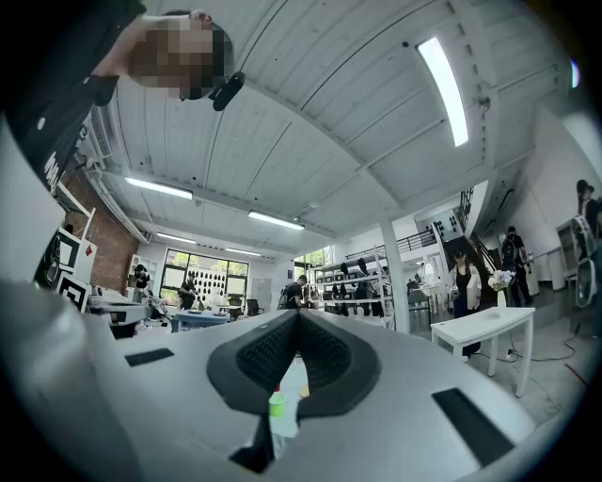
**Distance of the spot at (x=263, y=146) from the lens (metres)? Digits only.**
1.64

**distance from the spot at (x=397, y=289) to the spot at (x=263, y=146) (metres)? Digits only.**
3.36

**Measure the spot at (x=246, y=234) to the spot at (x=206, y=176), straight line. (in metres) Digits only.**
2.31

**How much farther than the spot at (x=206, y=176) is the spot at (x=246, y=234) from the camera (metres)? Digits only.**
2.12

